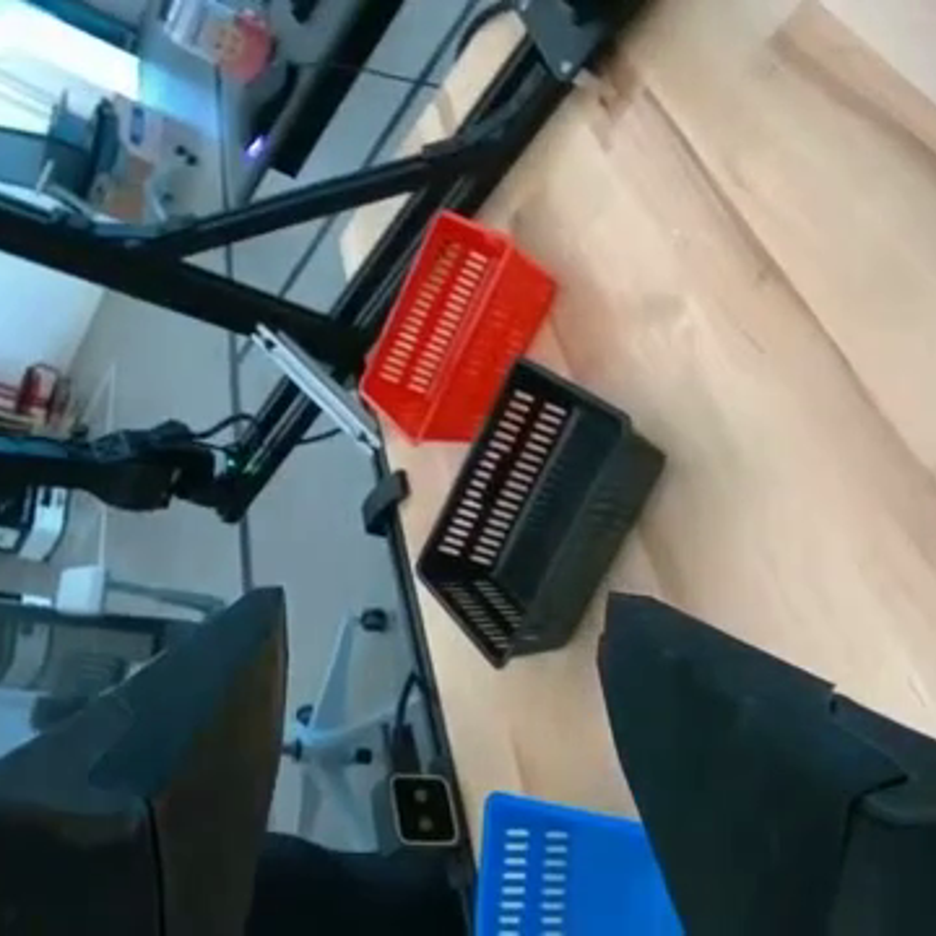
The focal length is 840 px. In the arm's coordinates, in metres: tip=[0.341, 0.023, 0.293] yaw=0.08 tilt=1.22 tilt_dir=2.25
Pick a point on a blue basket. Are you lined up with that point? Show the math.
Blue basket: at (568, 872)
Spot straight below the gripper: right of the image
Error right in the image: about -0.279 m
Error up in the image: about 0.006 m
Image right, in the arm's axes = (cos(yaw), sin(yaw)) = (cos(0.08), sin(0.08)) = (0.997, 0.080)
Image up, in the arm's axes = (-sin(yaw), cos(yaw)) = (-0.080, 0.997)
Move = error right * image right + error up * image up = -0.279 * (0.997, 0.080) + 0.006 * (-0.080, 0.997) = (-0.279, -0.016) m
Target = tip + move = (0.341, 0.023) + (-0.279, -0.016) = (0.062, 0.007) m
Length of the move = sqrt((-0.279)^2 + (-0.016)^2) = 0.279 m
Lined up (within 0.02 m)? 0.279 >= 0.02, so no
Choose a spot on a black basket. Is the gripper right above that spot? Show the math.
Black basket: at (562, 469)
Spot straight below the gripper: right of the image
Error right in the image: about -0.238 m
Error up in the image: about 0.235 m
Image right, in the arm's axes = (cos(yaw), sin(yaw)) = (cos(0.08), sin(0.08)) = (0.997, 0.080)
Image up, in the arm's axes = (-sin(yaw), cos(yaw)) = (-0.080, 0.997)
Move = error right * image right + error up * image up = -0.238 * (0.997, 0.080) + 0.235 * (-0.080, 0.997) = (-0.256, 0.215) m
Target = tip + move = (0.341, 0.023) + (-0.256, 0.215) = (0.085, 0.238) m
Length of the move = sqrt((-0.256)^2 + 0.215^2) = 0.334 m
Lined up (within 0.02 m)? 0.334 >= 0.02, so no
